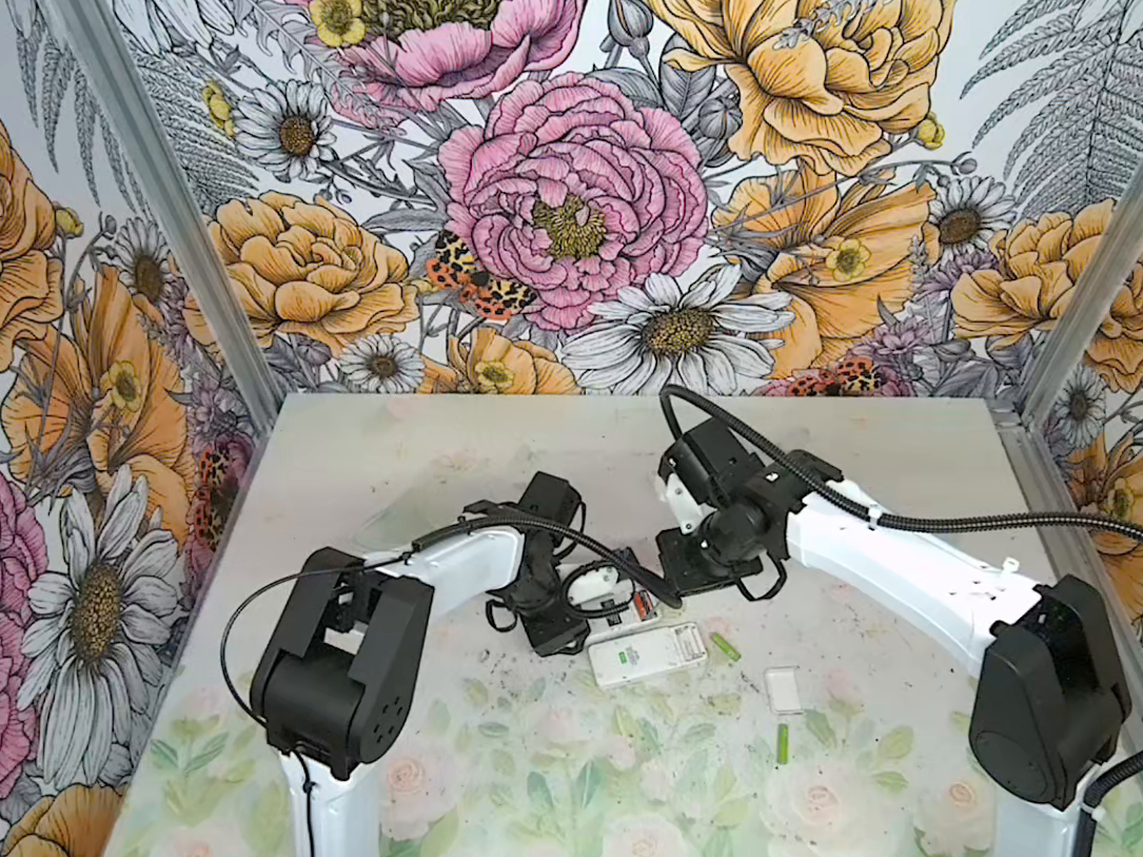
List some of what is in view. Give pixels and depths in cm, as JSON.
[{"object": "white battery cover", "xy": [783, 693], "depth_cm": 94.2}]
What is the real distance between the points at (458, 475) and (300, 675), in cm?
62.7
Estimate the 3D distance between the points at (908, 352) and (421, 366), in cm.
74.1
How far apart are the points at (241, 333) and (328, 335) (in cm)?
11.5
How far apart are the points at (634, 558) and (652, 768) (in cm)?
23.3
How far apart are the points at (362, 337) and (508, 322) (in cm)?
22.2
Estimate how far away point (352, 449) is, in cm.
118.8
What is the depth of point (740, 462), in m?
0.71
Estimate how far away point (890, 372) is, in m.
1.24
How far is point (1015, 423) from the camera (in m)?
1.26
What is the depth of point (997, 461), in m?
1.19
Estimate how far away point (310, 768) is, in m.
0.55
